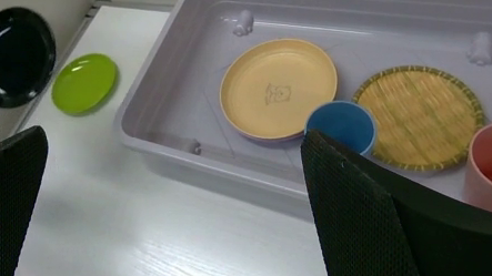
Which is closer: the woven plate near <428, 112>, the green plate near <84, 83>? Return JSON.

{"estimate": "woven plate"}

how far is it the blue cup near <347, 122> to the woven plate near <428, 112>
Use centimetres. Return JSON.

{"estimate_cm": 15.5}

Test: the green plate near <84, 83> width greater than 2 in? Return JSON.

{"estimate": true}

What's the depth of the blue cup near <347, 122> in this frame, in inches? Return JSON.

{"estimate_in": 23.3}

